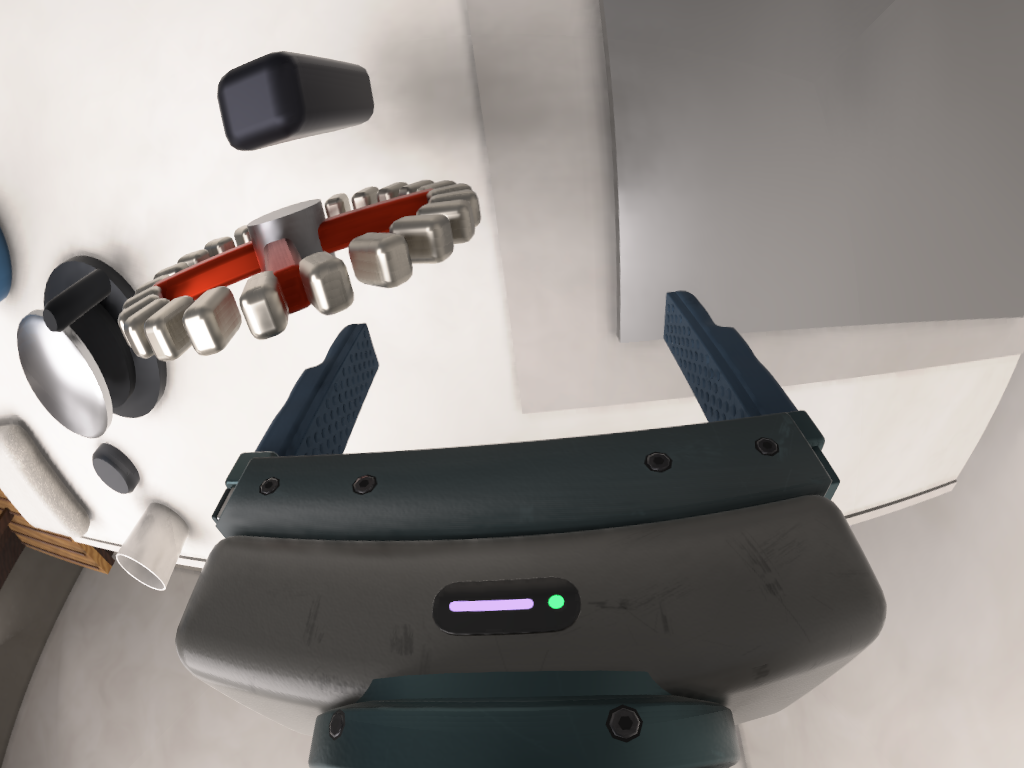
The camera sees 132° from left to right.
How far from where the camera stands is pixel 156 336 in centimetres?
7.9

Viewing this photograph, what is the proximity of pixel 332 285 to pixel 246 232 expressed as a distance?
110 mm

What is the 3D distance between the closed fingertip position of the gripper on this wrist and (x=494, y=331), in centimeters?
13.6

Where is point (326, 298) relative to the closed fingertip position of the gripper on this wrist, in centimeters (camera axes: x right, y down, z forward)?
(-4.0, 0.3, -7.7)

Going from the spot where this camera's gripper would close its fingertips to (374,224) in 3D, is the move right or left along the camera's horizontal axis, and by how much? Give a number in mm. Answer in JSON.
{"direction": "left", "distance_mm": 46}

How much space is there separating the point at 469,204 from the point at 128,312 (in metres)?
0.104

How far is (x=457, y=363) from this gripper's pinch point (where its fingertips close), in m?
0.155

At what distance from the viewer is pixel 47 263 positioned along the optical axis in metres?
0.242

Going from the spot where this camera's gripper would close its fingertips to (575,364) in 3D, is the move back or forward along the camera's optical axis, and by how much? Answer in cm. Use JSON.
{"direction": "forward", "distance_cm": 14.4}

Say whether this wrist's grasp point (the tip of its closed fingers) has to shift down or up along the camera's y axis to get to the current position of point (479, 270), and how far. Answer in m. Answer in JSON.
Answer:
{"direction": "up", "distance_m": 0.050}

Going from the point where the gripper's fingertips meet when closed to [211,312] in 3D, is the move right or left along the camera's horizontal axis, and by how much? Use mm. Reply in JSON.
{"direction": "left", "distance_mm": 66}

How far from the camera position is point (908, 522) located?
61.2 cm

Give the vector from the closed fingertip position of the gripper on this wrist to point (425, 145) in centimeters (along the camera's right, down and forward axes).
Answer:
(-5.1, -11.6, 6.4)

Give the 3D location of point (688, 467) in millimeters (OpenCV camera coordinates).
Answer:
(29, 14, 69)

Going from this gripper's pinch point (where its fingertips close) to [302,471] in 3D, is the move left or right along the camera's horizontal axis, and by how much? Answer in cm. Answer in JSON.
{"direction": "left", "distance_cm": 4.2}

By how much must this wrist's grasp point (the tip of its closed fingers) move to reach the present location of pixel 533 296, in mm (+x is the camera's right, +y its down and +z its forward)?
(12, -35, 115)

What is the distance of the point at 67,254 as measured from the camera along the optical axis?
0.791ft

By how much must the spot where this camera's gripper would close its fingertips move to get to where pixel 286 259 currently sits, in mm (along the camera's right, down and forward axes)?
(-56, -9, -68)

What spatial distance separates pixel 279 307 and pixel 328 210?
10.8cm

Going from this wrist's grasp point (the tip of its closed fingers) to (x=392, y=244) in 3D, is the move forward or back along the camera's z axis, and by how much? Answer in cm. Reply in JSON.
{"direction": "back", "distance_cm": 7.1}
